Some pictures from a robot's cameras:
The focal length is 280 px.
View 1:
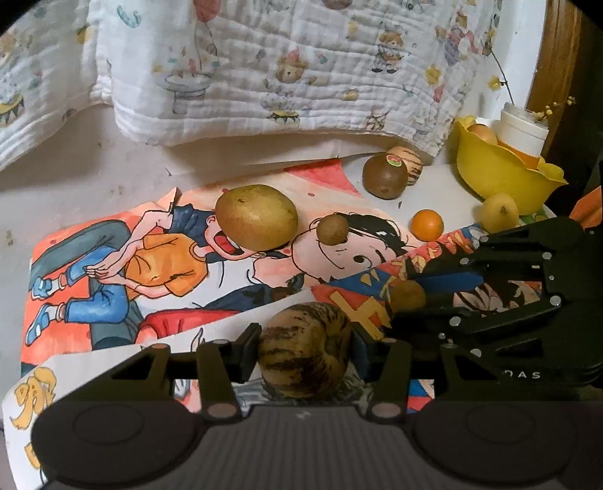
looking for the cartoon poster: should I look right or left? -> left
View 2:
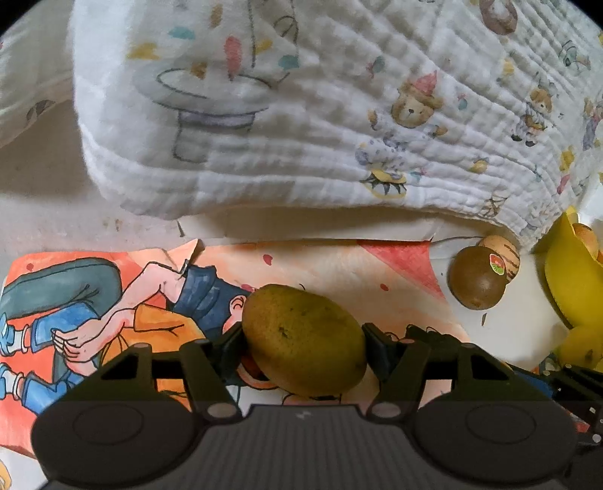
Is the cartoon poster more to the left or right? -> left
